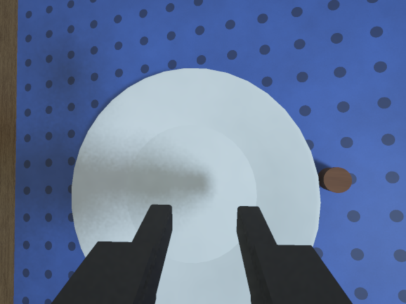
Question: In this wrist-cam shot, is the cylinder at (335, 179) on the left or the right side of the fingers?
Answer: Right

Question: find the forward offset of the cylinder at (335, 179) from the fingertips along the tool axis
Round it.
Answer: About 3 cm

